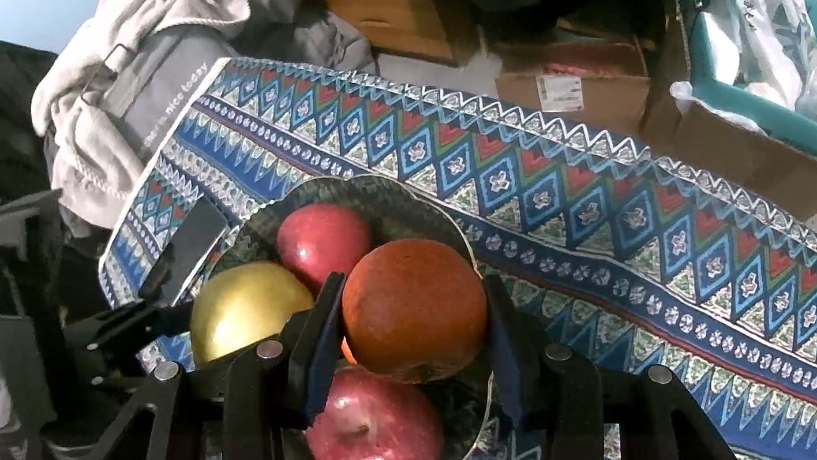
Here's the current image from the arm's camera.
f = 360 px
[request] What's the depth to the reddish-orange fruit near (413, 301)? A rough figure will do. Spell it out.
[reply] four inches
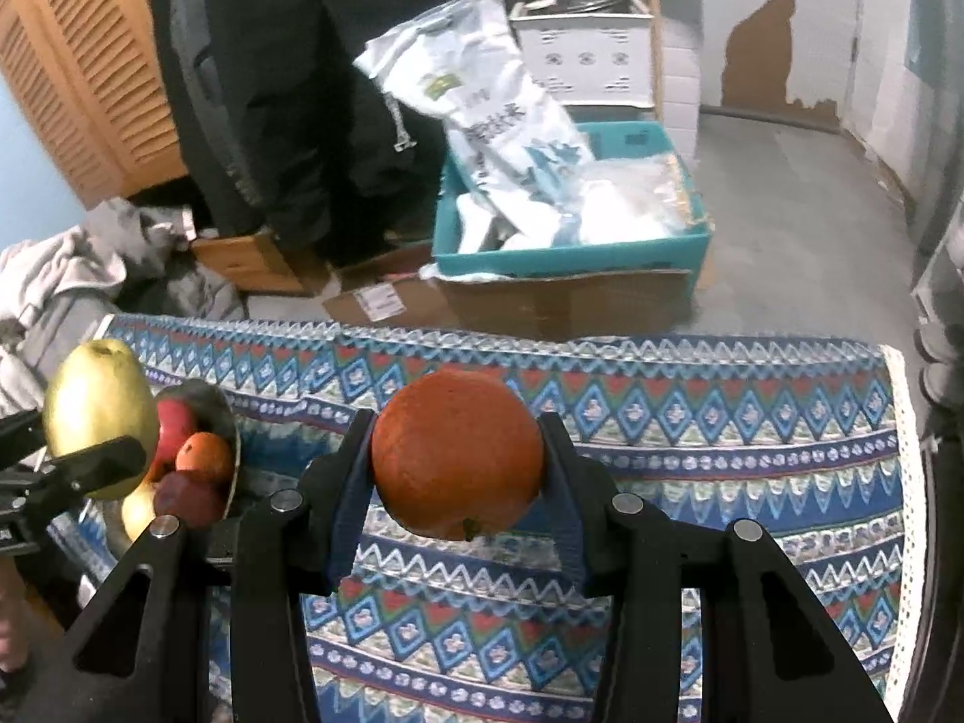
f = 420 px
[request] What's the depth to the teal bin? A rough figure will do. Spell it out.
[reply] twenty-four inches
